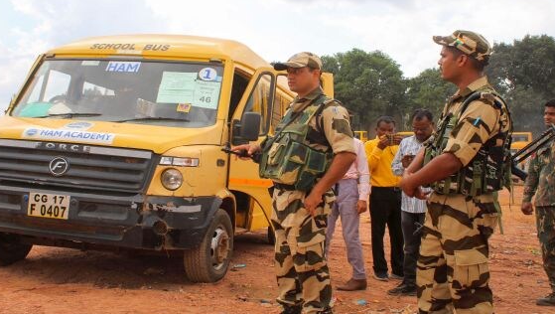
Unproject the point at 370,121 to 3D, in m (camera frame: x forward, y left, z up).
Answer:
(47.68, -7.87, 2.98)

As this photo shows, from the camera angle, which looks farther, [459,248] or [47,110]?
[47,110]

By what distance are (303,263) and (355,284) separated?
2092mm

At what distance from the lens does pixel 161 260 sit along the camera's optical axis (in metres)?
6.33

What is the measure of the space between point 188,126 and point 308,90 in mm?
1692

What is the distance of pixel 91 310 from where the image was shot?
14.0 feet

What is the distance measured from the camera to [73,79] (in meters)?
5.67

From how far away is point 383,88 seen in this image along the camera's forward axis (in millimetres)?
48468

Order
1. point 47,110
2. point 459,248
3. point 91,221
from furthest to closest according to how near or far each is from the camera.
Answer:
point 47,110 → point 91,221 → point 459,248

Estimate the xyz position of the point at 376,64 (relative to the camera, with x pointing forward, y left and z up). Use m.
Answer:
(49.28, -8.66, 8.11)

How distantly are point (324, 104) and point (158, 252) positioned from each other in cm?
237

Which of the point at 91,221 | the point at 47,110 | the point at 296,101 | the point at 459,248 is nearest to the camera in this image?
the point at 459,248

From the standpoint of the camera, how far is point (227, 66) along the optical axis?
561cm

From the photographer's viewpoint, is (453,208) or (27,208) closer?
(453,208)

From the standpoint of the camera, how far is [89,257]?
6422 mm

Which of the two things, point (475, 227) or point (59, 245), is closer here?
point (475, 227)

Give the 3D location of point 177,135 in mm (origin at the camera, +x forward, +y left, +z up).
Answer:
(4968, 890, 190)

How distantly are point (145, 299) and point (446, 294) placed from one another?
8.34 feet

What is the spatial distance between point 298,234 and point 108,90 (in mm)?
2789

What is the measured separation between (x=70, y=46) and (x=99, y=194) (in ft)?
6.87

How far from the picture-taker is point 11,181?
490cm

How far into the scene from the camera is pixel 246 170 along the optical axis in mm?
6030

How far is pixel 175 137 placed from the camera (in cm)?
491
